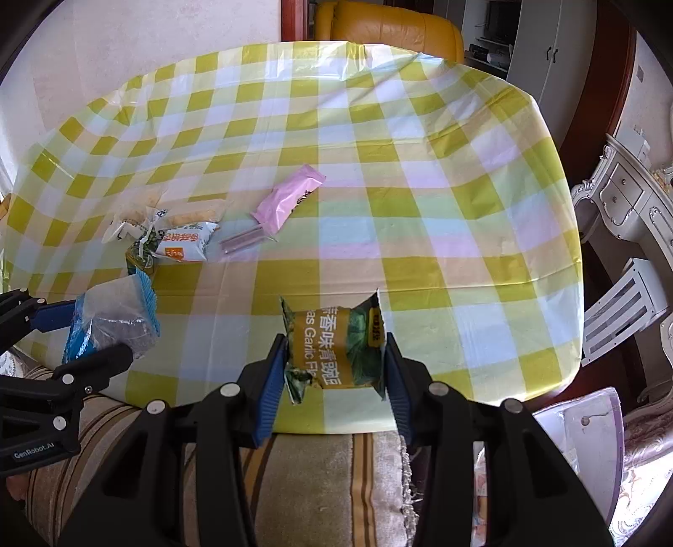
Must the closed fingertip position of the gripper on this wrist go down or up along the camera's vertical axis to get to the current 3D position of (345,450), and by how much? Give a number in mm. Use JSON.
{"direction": "down", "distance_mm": 77}

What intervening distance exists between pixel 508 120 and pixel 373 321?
331 millimetres

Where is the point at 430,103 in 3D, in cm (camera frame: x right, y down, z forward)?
(16.5, -30.2, 35.6)

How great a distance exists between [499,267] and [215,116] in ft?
1.766

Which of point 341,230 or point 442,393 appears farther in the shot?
point 341,230

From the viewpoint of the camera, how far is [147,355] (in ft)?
0.557

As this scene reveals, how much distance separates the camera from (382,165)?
32.3 centimetres

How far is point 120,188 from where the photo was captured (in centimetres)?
31.6

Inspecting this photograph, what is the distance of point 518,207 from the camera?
240mm

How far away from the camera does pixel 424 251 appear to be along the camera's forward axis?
242 mm

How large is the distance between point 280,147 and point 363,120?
14.6cm

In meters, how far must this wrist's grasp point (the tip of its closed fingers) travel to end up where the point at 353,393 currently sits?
0.059

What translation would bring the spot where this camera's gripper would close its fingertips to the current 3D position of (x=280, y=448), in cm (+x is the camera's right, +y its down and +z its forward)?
(-3.6, 7.2, 0.7)

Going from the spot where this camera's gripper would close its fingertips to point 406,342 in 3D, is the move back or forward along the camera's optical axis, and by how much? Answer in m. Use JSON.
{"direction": "forward", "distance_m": 0.060}

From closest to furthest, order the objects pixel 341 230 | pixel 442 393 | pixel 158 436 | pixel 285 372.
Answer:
pixel 158 436, pixel 442 393, pixel 285 372, pixel 341 230

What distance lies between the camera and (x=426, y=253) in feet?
0.791

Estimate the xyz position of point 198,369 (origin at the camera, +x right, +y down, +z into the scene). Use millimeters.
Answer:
(-104, 70, 169)

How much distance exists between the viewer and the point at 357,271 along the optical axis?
227 millimetres

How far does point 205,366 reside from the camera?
0.171m

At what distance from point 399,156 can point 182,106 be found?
1.525 ft

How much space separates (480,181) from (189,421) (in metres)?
0.355

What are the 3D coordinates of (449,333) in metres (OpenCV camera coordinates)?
(0.092, 0.046, 0.193)

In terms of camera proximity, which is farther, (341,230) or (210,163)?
(210,163)

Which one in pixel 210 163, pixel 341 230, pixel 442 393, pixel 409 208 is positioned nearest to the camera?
pixel 442 393

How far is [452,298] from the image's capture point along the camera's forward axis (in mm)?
213

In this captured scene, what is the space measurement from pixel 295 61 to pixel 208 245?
452mm

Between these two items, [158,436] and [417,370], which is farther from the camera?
[417,370]
